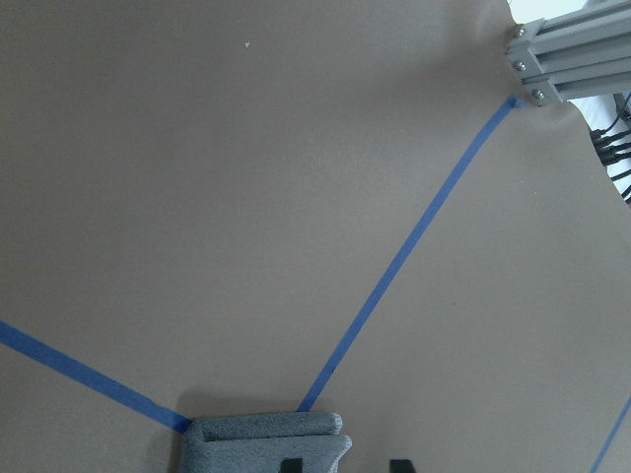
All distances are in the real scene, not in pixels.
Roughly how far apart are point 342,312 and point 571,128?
283 mm

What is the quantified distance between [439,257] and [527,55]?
176mm

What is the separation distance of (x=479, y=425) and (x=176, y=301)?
312 mm

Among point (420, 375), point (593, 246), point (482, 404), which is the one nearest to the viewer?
point (420, 375)

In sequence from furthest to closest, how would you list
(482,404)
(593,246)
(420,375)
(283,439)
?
(593,246) → (482,404) → (420,375) → (283,439)

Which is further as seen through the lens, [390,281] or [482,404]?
[482,404]

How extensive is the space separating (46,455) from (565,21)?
1.512 ft

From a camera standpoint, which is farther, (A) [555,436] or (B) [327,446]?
(A) [555,436]

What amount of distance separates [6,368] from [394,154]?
0.284 m

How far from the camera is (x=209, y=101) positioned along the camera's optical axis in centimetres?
28.1

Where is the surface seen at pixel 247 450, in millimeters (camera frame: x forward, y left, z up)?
(304, 45, -141)

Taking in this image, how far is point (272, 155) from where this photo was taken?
0.998 feet

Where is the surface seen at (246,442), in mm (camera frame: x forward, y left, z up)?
(305, 46, -136)

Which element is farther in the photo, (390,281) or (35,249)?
(390,281)

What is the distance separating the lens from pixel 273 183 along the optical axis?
12.08 inches

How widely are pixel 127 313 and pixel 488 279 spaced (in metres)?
0.300

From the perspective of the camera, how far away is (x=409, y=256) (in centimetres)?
36.7

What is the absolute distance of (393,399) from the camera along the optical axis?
38.0 centimetres

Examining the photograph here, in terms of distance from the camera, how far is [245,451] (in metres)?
0.303

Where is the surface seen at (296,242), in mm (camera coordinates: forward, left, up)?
(321, 13, -3)

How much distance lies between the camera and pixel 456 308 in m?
0.398

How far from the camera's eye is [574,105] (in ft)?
1.396

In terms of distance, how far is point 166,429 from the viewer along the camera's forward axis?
0.297 metres
